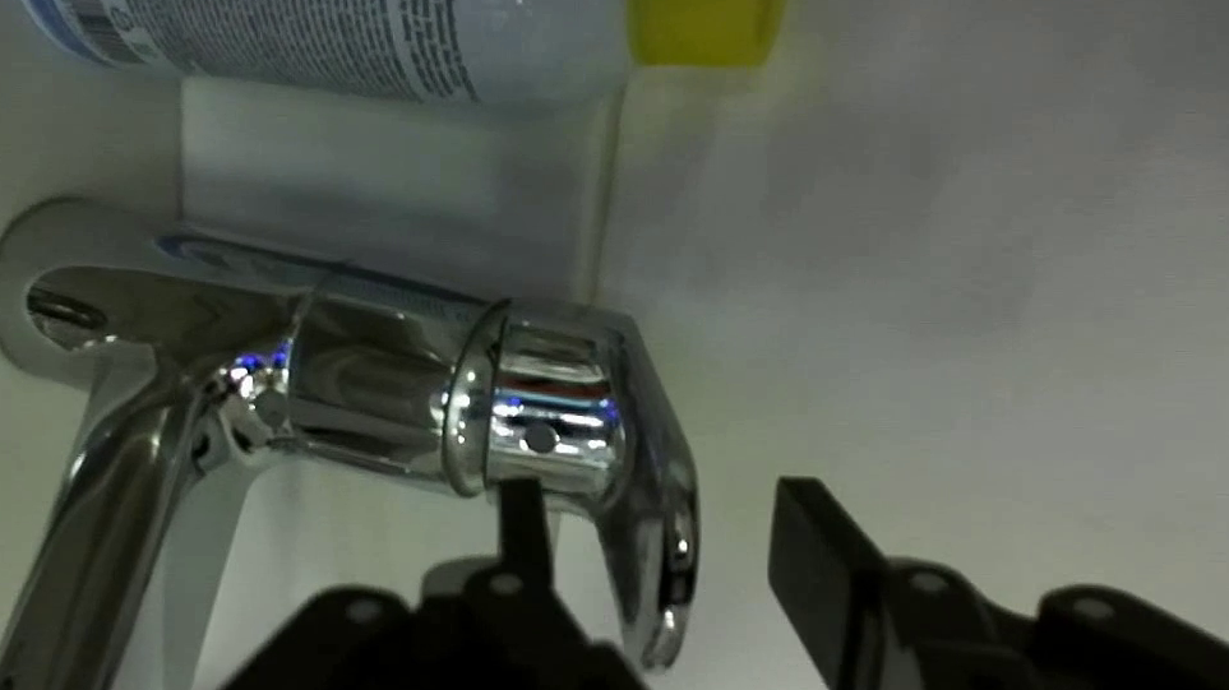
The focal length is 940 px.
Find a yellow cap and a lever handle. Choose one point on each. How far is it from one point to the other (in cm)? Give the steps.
Yellow cap: at (705, 14), depth ≈ 20.3 cm
Lever handle: at (661, 557), depth ≈ 21.0 cm
Gap across the image ≈ 11.9 cm
Depth gap = 21.0 − 20.3 = 0.7 cm
Straight-line distance = √(gap across the image² + depth gap²) = √(11.9² + 0.7²) = 11.9 cm
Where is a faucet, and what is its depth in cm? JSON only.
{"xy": [380, 379], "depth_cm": 23.1}
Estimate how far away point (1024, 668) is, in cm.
10.0
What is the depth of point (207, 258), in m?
0.26
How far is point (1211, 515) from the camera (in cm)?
24.7
